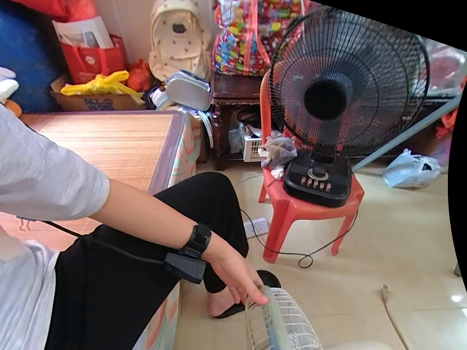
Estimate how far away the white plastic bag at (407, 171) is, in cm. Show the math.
Endpoints: (382, 171), (440, 171)
Physical size ≈ 30.8 cm
Size in the image = 440 - 382 = 58 px
Focal length ≈ 210 px
Depth = focal length · physical size / size in the image = 210 · 30.8 / 58 = 111.5 cm
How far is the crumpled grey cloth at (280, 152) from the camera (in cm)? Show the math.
Endpoints: (293, 141), (271, 173)
Physical size ≈ 14.0 cm
Size in the image = √((293 - 271)² + (173 - 141)²) = 39 px
Depth = focal length · physical size / size in the image = 210 · 14.0 / 39 = 75.4 cm
